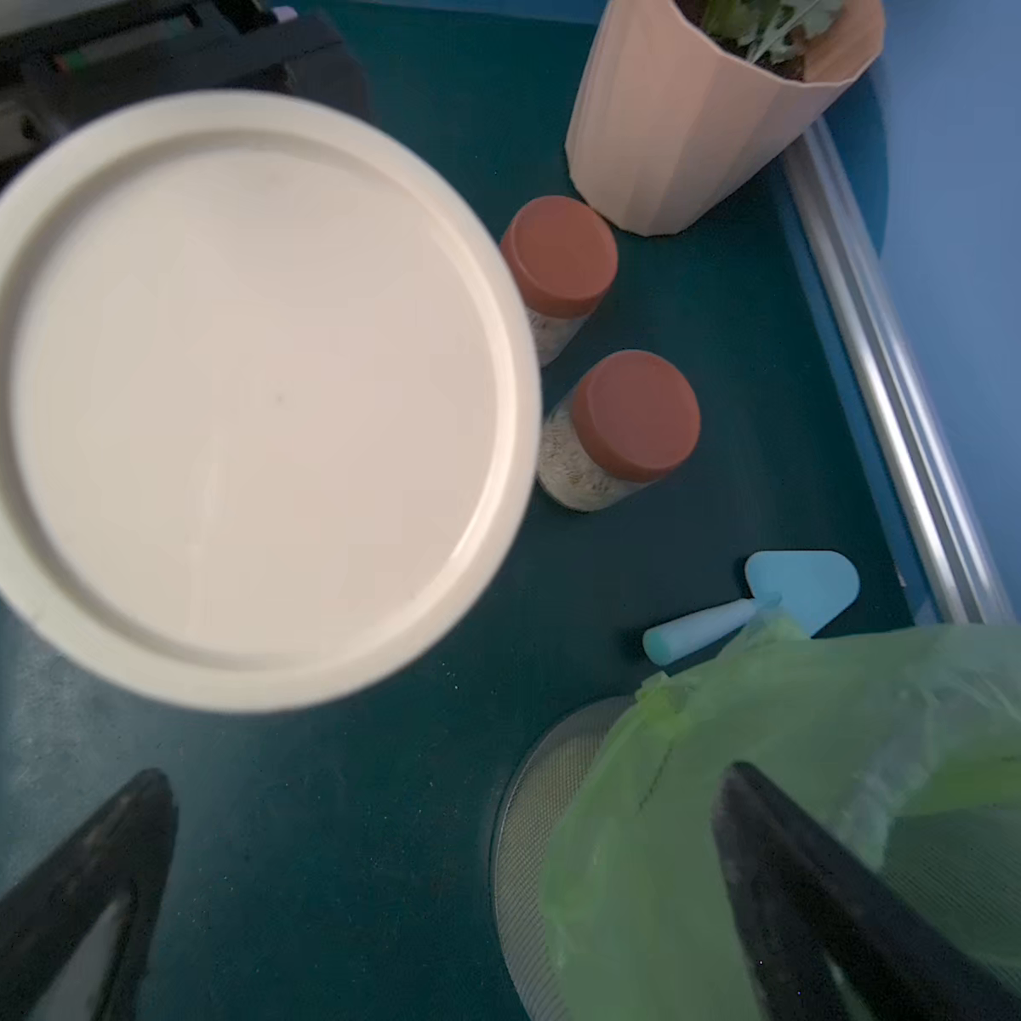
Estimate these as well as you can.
Would you say the jar at <625, 427> is wider than 39 mm? Write 1 for yes and 0 for no.
1
Can you tell how far the light blue scoop is from the camera?
Approx. 478 mm.
Seen from the camera, which is farther off, the jar at <625, 427> or the lid at <234, 373>?
The jar.
